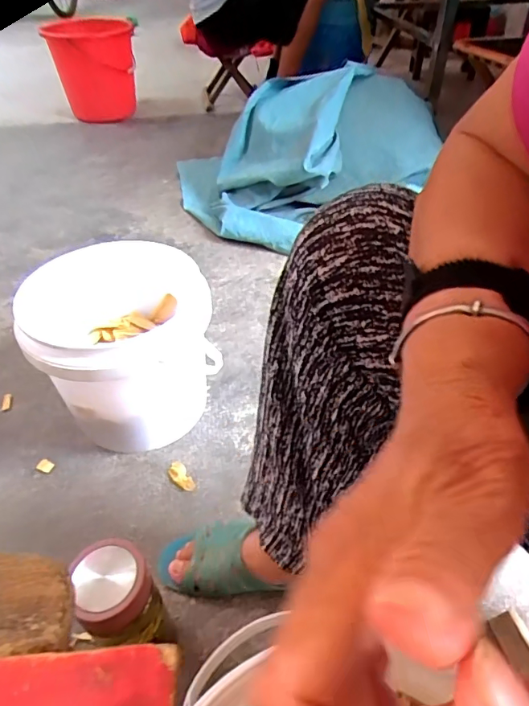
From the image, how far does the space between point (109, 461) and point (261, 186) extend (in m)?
0.736

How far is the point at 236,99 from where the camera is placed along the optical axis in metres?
2.031

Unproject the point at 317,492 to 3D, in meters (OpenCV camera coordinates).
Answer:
(0.049, 0.129, 0.441)

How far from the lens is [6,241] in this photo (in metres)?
1.126

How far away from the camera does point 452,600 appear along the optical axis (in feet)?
0.334

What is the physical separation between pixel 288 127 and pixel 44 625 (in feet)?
3.841

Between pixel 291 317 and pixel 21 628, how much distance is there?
258 millimetres

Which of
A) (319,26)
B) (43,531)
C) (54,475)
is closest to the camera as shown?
(43,531)

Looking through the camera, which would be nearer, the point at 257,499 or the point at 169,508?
the point at 257,499

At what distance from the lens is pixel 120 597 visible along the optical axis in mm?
405

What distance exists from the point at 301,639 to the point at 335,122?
3.982 ft

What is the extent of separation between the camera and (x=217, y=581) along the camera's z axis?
1.775 ft

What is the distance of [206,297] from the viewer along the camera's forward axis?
28.12 inches

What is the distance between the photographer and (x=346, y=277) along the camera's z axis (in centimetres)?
31.2

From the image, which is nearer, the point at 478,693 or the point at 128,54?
the point at 478,693

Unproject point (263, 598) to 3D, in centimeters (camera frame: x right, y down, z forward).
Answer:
(-0.1, 28.9, 56.2)

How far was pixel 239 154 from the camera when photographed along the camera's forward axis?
1.207m

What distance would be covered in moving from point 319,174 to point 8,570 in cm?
104.9

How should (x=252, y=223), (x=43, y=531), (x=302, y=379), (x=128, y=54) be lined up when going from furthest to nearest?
(x=128, y=54) → (x=252, y=223) → (x=43, y=531) → (x=302, y=379)

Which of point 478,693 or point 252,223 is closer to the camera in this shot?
point 478,693

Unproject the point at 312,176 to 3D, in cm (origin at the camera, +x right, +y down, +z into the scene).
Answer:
(10.7, -39.5, 107.1)

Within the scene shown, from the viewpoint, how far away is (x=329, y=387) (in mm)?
362

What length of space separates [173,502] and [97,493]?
0.110 m
